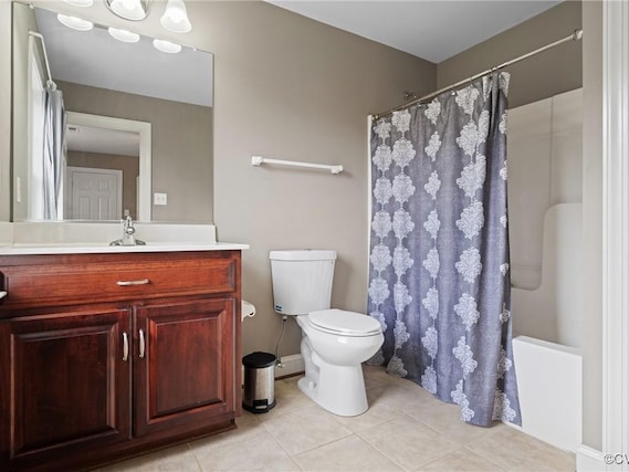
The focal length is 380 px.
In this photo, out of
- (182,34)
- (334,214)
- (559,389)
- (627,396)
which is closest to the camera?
(627,396)

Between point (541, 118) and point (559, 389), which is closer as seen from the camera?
point (559, 389)

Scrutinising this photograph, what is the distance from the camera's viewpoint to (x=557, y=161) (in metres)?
2.23

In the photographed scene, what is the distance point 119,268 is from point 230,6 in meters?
1.66

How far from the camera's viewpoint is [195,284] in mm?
1634

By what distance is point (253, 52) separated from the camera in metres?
2.30

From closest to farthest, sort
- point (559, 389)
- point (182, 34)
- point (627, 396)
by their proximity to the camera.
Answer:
point (627, 396), point (559, 389), point (182, 34)

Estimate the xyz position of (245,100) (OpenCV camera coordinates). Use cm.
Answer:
(-41, -81, 227)

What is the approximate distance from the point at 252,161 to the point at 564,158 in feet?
6.00

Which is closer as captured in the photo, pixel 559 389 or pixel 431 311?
pixel 559 389

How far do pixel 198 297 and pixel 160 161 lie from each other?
854mm

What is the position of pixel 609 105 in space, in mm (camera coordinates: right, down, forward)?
(1103, -487, 1407)

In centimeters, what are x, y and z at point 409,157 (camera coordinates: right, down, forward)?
(60, -49, 239)

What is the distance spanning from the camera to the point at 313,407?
2.03 meters

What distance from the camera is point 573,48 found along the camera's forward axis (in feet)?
7.52

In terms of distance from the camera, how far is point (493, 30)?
265cm

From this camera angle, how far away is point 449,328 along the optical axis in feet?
6.79

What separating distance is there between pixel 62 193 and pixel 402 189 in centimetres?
187

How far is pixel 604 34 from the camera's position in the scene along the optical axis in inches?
56.0

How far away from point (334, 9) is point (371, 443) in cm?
248

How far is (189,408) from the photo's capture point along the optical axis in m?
1.62

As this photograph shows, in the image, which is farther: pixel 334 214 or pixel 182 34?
pixel 334 214

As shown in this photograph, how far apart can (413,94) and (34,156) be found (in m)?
2.55
